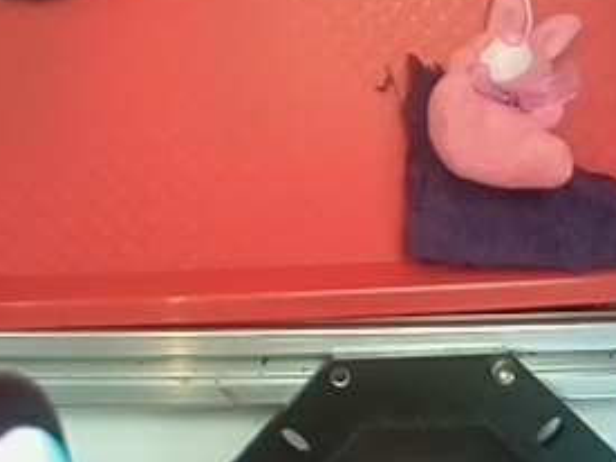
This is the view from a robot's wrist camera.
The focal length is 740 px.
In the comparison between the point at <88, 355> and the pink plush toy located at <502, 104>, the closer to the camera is the pink plush toy located at <502, 104>.
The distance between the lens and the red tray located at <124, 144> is 293 mm.
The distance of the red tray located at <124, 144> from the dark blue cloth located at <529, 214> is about 158 mm.
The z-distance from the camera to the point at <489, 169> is 250 mm.
